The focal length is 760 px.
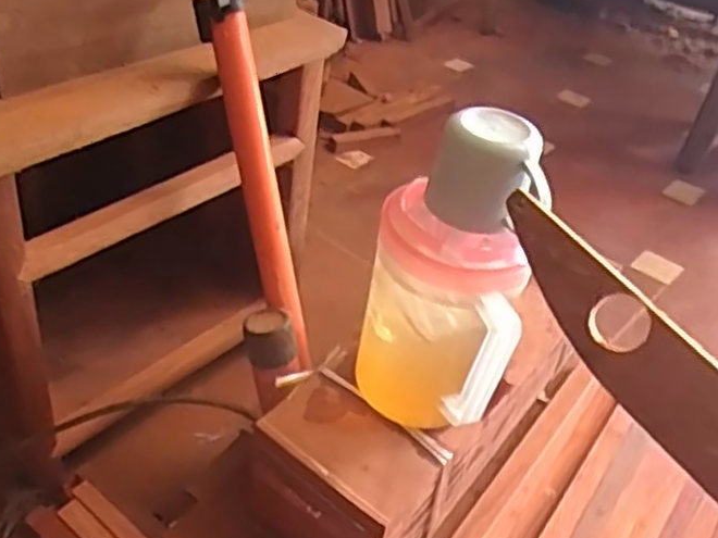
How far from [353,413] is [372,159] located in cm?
97.2

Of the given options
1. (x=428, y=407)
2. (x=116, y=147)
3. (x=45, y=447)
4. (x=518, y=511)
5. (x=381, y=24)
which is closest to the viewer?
(x=428, y=407)

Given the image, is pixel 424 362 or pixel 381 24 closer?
pixel 424 362

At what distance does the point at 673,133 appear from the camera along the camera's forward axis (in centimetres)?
194.2

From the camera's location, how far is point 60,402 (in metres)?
0.905

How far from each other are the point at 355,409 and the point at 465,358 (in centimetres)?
13.3

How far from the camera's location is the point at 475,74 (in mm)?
2036

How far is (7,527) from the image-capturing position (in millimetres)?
843

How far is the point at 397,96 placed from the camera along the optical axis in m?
1.857

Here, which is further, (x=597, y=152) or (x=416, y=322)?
(x=597, y=152)

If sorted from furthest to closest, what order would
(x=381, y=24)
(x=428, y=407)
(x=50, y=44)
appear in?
1. (x=381, y=24)
2. (x=428, y=407)
3. (x=50, y=44)

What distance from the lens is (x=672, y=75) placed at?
2.220 metres

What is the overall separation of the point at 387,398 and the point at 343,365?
0.287 feet

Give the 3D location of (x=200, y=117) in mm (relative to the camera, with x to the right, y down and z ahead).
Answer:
(-257, -245, 1210)

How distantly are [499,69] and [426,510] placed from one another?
1552 mm

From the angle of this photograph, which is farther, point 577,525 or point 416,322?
point 577,525

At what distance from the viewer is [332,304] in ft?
4.115

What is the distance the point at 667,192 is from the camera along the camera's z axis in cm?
173.6

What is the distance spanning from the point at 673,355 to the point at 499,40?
2.147 metres

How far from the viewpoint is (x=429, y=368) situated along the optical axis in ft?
2.311

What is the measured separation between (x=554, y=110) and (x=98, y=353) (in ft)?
4.469

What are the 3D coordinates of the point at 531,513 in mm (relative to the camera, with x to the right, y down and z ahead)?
(198, 286, 931)

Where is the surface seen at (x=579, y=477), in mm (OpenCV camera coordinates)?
(266, 255, 982)
